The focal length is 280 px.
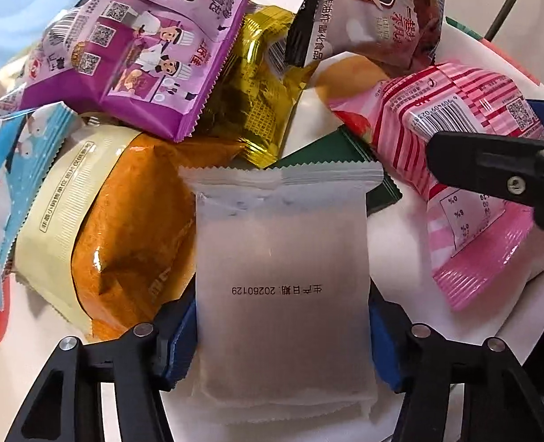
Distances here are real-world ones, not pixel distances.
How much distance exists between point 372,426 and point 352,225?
0.097 metres

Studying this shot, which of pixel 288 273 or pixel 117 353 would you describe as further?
pixel 288 273

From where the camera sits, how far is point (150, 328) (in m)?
0.080

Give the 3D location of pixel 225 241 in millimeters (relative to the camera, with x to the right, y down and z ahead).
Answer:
(-17, 7, 100)

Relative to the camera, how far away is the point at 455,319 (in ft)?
0.371

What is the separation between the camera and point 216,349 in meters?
0.094

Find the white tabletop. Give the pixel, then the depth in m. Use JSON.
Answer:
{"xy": [439, 318], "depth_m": 0.115}

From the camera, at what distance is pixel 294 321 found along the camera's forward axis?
95 millimetres

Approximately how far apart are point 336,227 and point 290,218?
1.7cm

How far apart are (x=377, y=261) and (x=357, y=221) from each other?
0.136 feet

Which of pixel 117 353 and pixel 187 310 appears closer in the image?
pixel 117 353

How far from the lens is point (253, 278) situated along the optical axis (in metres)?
0.097

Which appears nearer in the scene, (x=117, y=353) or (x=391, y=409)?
(x=117, y=353)

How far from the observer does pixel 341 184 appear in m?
0.100

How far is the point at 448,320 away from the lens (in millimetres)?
114

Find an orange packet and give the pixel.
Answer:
(136, 220)

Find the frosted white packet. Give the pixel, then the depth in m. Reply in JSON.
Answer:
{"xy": [283, 292], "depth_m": 0.096}

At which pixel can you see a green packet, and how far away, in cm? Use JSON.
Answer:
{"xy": [328, 153], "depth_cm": 14.9}

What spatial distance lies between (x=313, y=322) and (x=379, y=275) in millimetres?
51

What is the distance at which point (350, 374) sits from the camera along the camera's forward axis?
9.1 centimetres

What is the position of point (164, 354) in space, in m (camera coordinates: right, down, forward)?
(-0.033, 0.041, 0.072)
